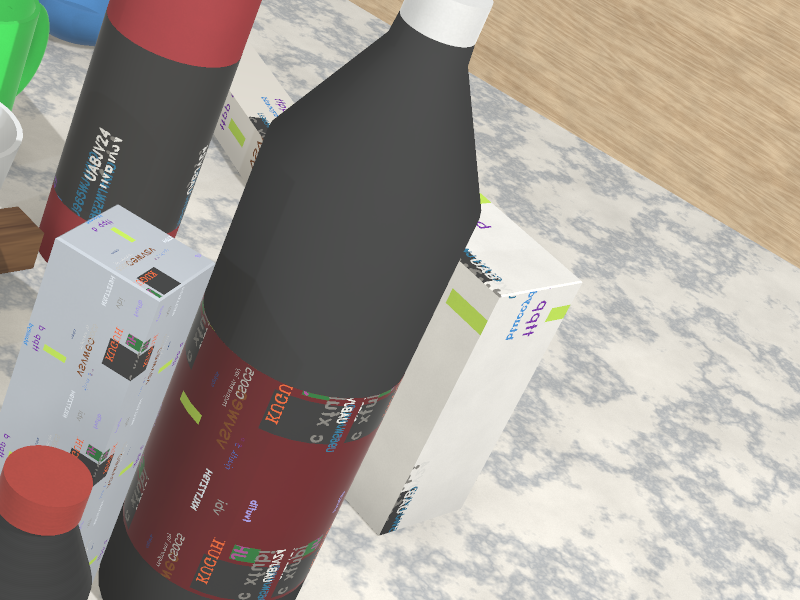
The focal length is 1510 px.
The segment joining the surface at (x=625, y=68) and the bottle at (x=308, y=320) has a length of 2829 millimeters.
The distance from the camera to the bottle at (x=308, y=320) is 562 millimeters.
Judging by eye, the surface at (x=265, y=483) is 602 millimeters from the camera.
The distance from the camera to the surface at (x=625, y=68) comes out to 3294 millimeters.
